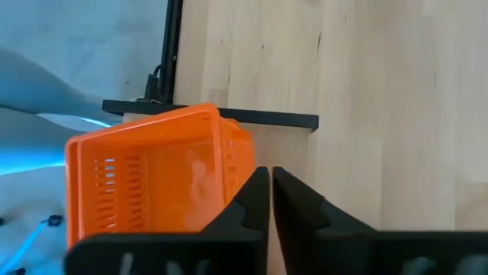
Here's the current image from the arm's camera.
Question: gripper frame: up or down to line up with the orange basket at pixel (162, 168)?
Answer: Down.

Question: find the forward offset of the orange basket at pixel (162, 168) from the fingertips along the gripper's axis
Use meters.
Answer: Around 0.107 meters.

